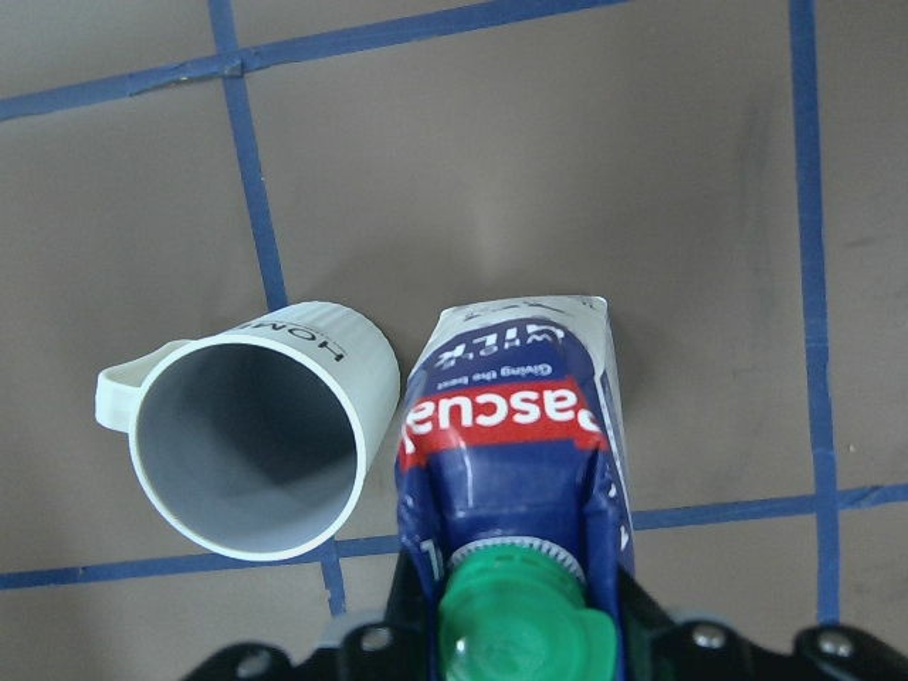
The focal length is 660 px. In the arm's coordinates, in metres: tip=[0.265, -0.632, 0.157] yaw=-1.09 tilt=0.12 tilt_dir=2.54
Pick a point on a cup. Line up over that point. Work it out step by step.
Cup: at (257, 422)
Where the gripper would land: (518, 413)
Gap right in the image ≈ -0.123 m
Gap up in the image ≈ -0.001 m
Image right, in the arm's axes = (cos(yaw), sin(yaw)) = (cos(-1.09), sin(-1.09)) = (0.462, -0.887)
Image up, in the arm's axes = (-sin(yaw), cos(yaw)) = (0.887, 0.462)
Move = gap right * image right + gap up * image up = -0.123 * (0.462, -0.887) + (-0.001) * (0.887, 0.462) = (-0.058, 0.109) m
Target = tip + move = (0.265, -0.632) + (-0.058, 0.109) = (0.207, -0.523) m
Length of the move = sqrt((-0.058)^2 + 0.109^2) = 0.123 m
Lined up before moving (within 0.02 m)? 0.123 >= 0.02, so no
